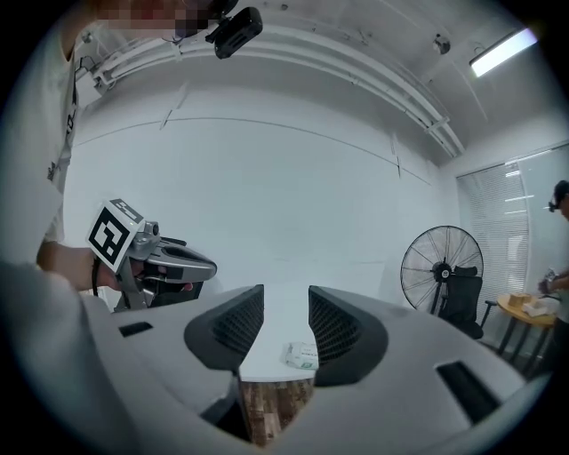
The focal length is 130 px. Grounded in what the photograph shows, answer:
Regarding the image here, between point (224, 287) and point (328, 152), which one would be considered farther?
point (328, 152)

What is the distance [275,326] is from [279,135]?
1.508 metres

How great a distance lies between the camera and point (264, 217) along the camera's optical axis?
0.987 meters

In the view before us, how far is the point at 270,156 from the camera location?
3.367 feet

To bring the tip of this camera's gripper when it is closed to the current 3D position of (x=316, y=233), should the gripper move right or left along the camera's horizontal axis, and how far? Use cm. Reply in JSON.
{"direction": "right", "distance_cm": 24.5}

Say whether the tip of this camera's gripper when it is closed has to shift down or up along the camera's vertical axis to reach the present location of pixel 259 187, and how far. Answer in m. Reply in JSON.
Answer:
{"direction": "up", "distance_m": 0.339}

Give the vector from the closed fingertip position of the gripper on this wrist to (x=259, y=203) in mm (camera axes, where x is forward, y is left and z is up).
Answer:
(880, 194, 206)

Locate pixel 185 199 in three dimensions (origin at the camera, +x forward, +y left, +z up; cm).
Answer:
(89.5, 78.4, 19.4)

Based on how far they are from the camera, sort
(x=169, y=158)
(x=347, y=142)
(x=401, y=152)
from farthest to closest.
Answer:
(x=401, y=152)
(x=347, y=142)
(x=169, y=158)

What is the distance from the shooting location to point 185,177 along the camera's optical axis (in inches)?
35.50

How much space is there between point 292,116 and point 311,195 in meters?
0.828

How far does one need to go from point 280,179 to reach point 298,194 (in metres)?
0.185

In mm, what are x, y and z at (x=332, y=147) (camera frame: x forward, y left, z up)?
(1137, -447, 727)

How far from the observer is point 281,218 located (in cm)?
100.7

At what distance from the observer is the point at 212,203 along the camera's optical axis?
92.9 centimetres

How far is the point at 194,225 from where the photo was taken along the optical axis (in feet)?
2.945

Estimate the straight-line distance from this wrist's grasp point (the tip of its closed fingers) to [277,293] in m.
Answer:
0.982

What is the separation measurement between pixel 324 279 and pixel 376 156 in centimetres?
140.7

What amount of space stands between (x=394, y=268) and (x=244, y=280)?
1.496 meters

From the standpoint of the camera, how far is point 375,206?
3.844 feet

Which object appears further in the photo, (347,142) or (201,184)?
(347,142)

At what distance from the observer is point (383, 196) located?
1.203 meters

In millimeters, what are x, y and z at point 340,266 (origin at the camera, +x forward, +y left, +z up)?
(1059, -456, -353)

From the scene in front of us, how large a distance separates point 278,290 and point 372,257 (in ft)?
2.974

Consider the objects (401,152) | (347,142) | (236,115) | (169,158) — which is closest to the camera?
(169,158)

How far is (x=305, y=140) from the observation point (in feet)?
3.581
